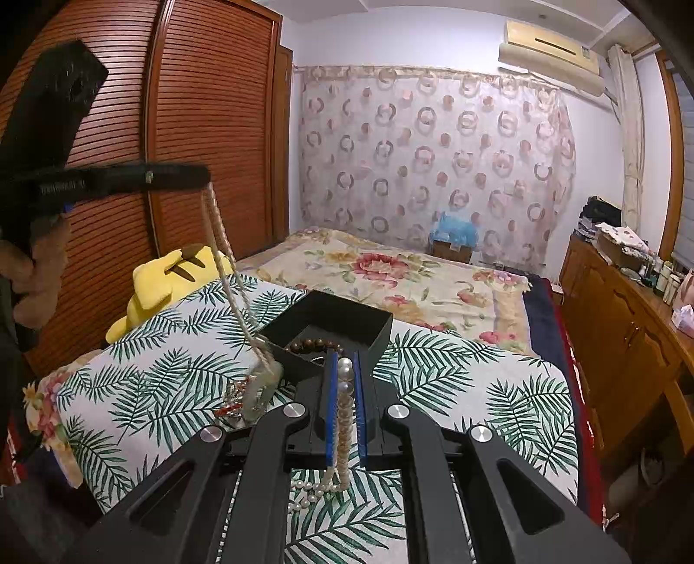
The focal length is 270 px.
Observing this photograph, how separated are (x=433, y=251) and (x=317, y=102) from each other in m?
1.621

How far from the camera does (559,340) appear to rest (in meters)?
0.777

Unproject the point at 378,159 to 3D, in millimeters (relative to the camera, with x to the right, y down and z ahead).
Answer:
(268, -1078, 1949)

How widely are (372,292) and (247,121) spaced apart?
3.354 feet

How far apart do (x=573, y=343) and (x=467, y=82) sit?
2.008 m

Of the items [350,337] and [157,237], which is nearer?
[350,337]

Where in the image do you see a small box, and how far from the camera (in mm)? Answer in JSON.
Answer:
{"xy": [451, 251], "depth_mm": 1797}

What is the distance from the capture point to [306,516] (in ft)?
0.559

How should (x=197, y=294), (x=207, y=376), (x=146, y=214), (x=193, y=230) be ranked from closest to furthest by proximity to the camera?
(x=207, y=376), (x=197, y=294), (x=146, y=214), (x=193, y=230)

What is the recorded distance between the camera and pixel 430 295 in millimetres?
1079

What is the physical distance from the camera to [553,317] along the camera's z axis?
903 mm

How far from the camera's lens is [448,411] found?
27.3 cm

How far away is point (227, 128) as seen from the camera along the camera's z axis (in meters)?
0.958

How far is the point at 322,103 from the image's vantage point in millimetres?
1875

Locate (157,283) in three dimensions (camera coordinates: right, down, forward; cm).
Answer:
(-52.9, -2.6, 61.7)

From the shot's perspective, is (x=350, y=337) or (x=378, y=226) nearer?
(x=350, y=337)

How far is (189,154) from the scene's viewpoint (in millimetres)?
832

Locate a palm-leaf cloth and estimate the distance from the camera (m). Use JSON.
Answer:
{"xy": [456, 390], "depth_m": 0.299}

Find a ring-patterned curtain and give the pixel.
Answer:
(433, 147)

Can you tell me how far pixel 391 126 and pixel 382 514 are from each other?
2.227 metres
